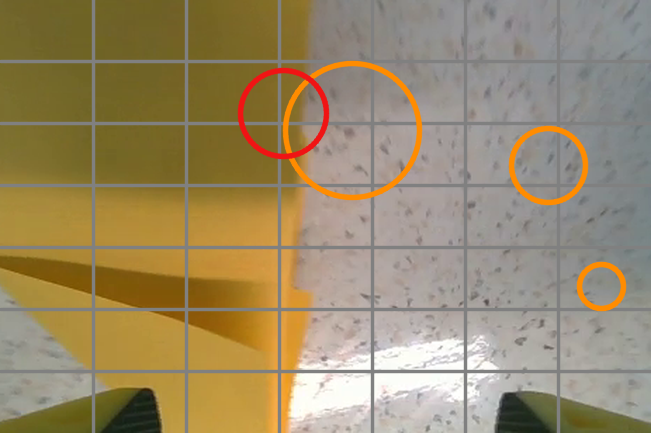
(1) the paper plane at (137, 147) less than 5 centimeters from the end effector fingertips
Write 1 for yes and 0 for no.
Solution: 0
